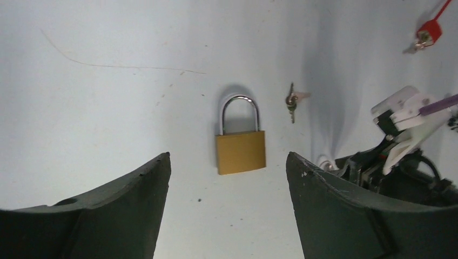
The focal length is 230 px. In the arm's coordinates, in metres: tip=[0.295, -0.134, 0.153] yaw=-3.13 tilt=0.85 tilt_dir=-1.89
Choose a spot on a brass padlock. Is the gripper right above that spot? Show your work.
Brass padlock: pixel (241, 145)
Spot straight below the gripper: (188, 136)
Gap right in the image ~ 0.063 m
Gap up in the image ~ -0.014 m
Image right, in the arm's axes = (cos(yaw), sin(yaw)) = (cos(-3.13), sin(-3.13)) = (-1.000, -0.012)
Image up, in the arm's axes = (-sin(yaw), cos(yaw)) = (0.012, -1.000)
Move = gap right * image right + gap up * image up = 0.063 * (-1.000, -0.012) + (-0.014) * (0.012, -1.000) = (-0.063, 0.013) m
New position = tip + move = (0.295, -0.134) + (-0.063, 0.013) = (0.232, -0.121) m
Distance to move = sqrt((-0.063)**2 + 0.013**2) = 0.064 m
Lined up (within 0.02 m)? 0.064 >= 0.02, so no
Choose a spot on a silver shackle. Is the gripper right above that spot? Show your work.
Silver shackle: pixel (239, 96)
Spot straight below the gripper: (188, 136)
Gap right in the image ~ 0.066 m
Gap up in the image ~ 0.048 m
Image right, in the arm's axes = (cos(yaw), sin(yaw)) = (cos(-3.13), sin(-3.13)) = (-1.000, -0.012)
Image up, in the arm's axes = (-sin(yaw), cos(yaw)) = (0.012, -1.000)
Move = gap right * image right + gap up * image up = 0.066 * (-1.000, -0.012) + 0.048 * (0.012, -1.000) = (-0.065, -0.049) m
New position = tip + move = (0.295, -0.134) + (-0.065, -0.049) = (0.230, -0.183) m
Distance to move = sqrt((-0.065)**2 + (-0.049)**2) = 0.081 m
Lined up (within 0.02 m)? 0.081 >= 0.02, so no
